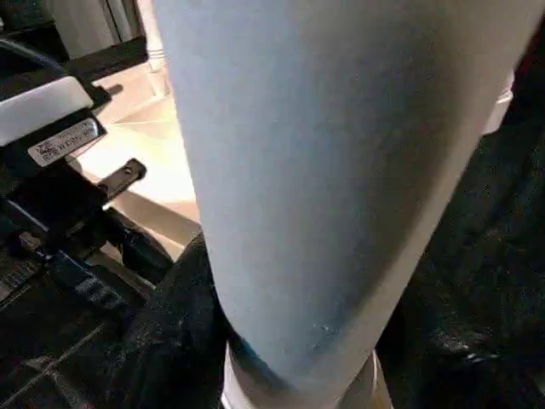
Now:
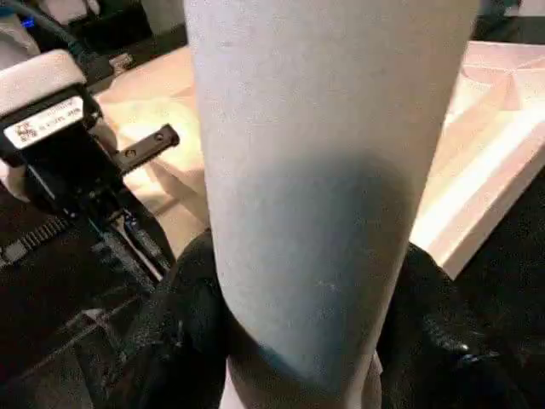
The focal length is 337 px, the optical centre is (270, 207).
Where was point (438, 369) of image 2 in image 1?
on the gripper
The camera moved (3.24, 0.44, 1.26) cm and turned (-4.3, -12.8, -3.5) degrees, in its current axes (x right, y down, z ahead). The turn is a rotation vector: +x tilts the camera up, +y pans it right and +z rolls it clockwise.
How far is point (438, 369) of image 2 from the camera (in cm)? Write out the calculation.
Same point in image 1: it moves with the camera, so can't triangulate
Depth by eye ≈ 6.3 cm
